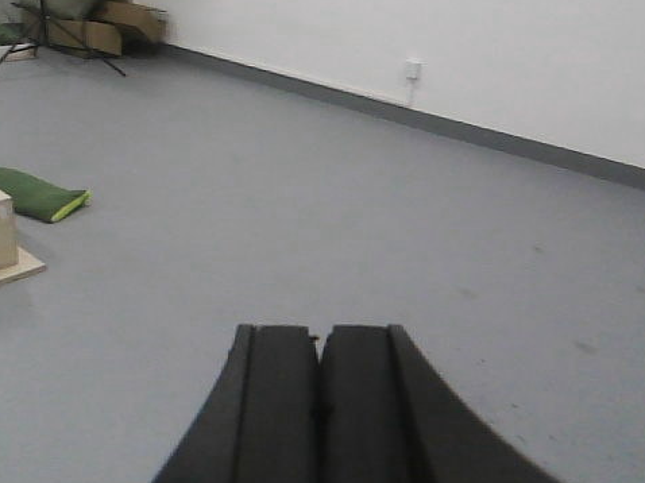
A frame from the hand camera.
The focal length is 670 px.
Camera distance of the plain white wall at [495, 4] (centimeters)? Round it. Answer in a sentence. The z-distance from the camera to the plain white wall at [495, 4] is 302 cm.
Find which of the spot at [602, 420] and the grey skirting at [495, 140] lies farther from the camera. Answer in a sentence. Of the spot at [602, 420] and the grey skirting at [495, 140], the one with the larger depth is the grey skirting at [495, 140].
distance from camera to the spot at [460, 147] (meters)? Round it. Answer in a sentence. The camera is separated from the spot at [460, 147] by 3.21 m.
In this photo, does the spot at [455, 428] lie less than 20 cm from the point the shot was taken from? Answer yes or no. yes
